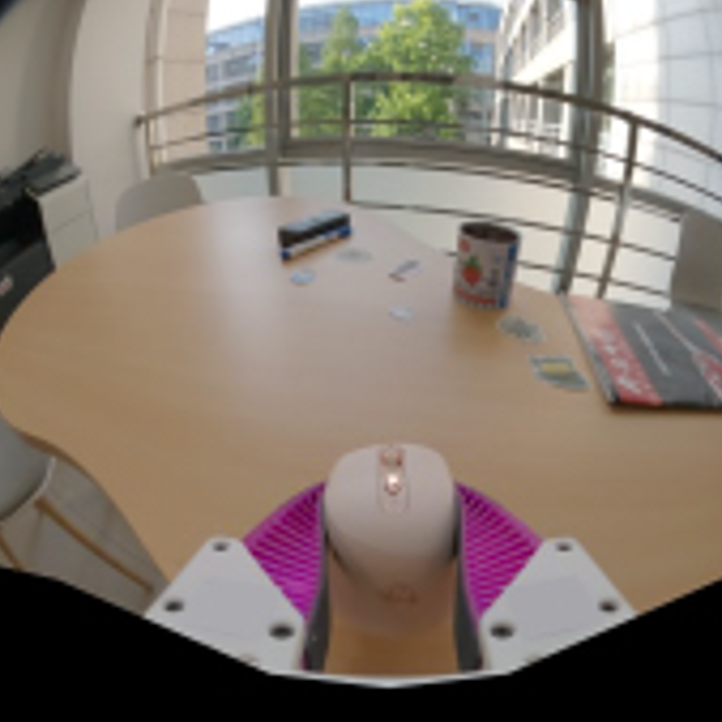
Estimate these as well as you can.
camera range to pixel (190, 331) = 395 mm
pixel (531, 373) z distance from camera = 323 mm
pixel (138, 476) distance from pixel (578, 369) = 403 mm
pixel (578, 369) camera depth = 324 mm
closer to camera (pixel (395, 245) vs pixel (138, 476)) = Pixel (138, 476)
